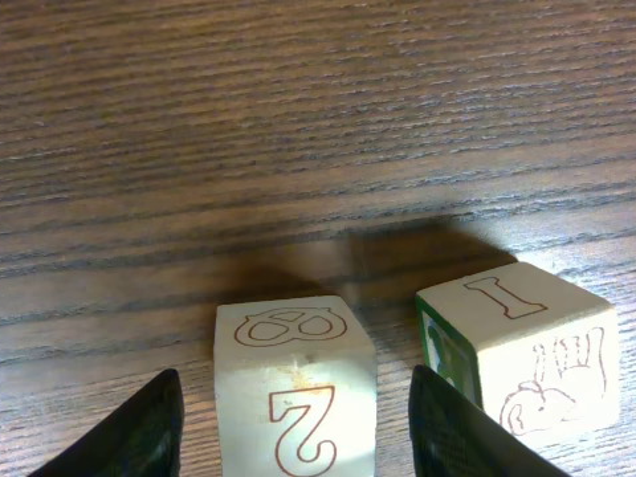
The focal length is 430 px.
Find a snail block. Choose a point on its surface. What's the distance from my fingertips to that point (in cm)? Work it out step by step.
Where the fingertips would meet: pixel (295, 391), depth: about 9.5 cm
Snail block: pixel (520, 331), depth: about 8.6 cm
Forward = object depth - fingertip depth = 8.6 - 9.5 = -0.9 cm
Right of the fingertips: about 4.5 cm
Down from the fingertips: about -1.5 cm
Distance = sqrt(forward^2 + right^2 + down^2) = sqrt((-0.9)^2 + 4.5^2 + (-1.5)^2) = 4.8 cm
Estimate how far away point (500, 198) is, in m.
0.11
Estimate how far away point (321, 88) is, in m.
0.10
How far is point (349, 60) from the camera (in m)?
0.10
